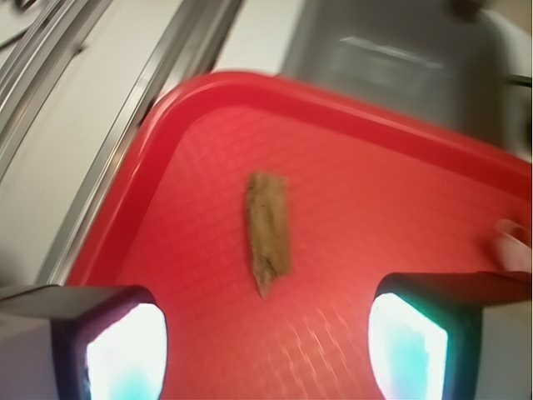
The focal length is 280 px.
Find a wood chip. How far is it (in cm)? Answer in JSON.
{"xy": [268, 229], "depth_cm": 15.6}
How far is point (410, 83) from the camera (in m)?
0.20
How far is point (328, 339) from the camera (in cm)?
14.6
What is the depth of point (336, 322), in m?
0.15
